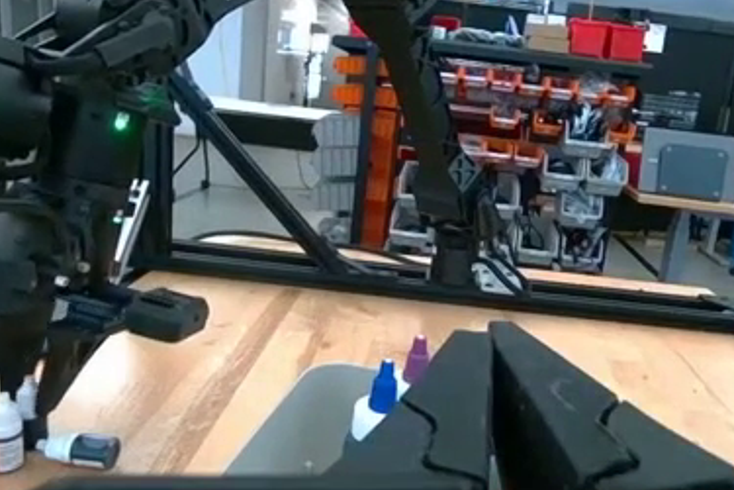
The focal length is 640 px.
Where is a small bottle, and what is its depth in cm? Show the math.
Position in the image: (6, 455)
Edge pixels: (5, 392), (5, 473)
Size in pixels = 473 − 392 = 81 px
Real size ≈ 4.8 cm
Distance from the camera = focal length × real size / size in pixels = 640 × 4.8 / 81 = 37.9 cm
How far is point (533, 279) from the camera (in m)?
0.825
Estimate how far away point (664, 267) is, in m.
2.714
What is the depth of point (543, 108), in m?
2.271
